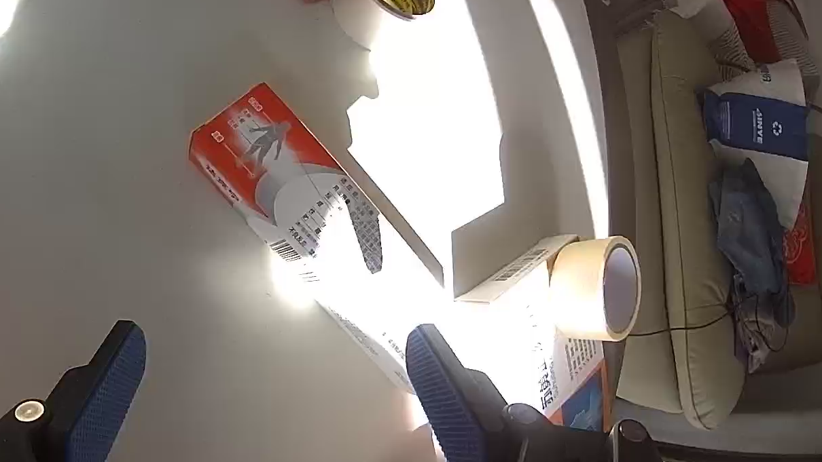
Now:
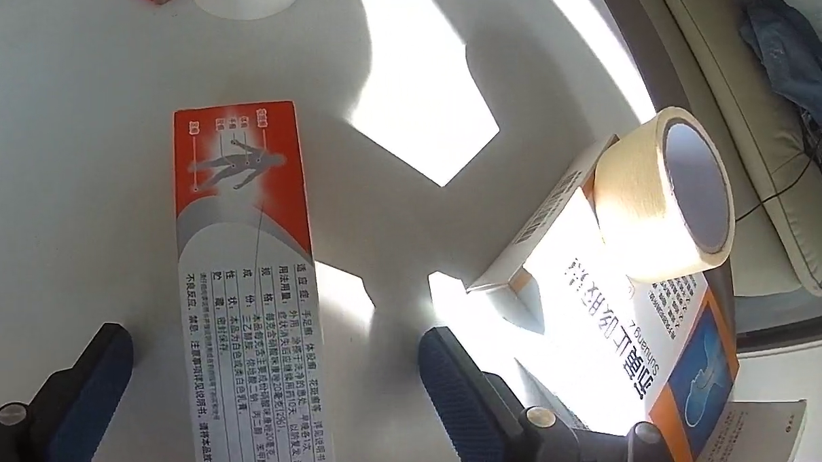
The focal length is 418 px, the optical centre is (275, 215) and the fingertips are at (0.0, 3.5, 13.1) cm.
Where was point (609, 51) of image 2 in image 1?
[593, 175]
